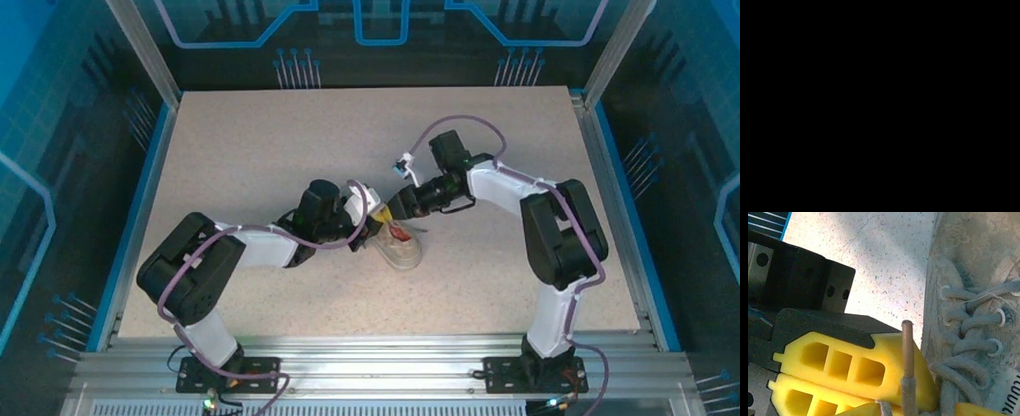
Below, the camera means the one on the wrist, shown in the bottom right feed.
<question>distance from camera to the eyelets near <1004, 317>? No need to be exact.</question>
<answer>12 cm</answer>
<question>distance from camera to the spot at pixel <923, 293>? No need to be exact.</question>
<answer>23 cm</answer>
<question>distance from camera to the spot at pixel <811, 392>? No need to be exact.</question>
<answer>11 cm</answer>
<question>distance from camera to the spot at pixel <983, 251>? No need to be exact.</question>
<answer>14 cm</answer>
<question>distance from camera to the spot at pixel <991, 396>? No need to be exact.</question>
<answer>12 cm</answer>
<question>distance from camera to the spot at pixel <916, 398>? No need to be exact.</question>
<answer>10 cm</answer>
